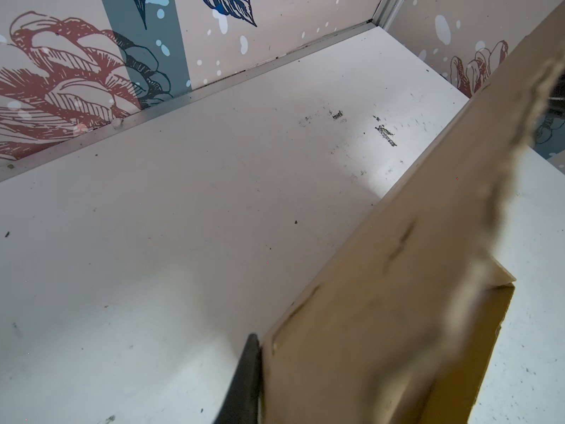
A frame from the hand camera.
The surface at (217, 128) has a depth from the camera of thirty-five centimetres.
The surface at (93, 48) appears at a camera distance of twenty-six centimetres.
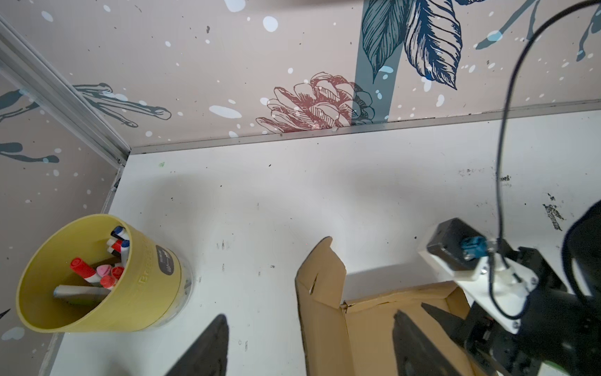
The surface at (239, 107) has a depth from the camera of fifty-one centimetres.
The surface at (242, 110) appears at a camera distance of fifty-two centimetres.
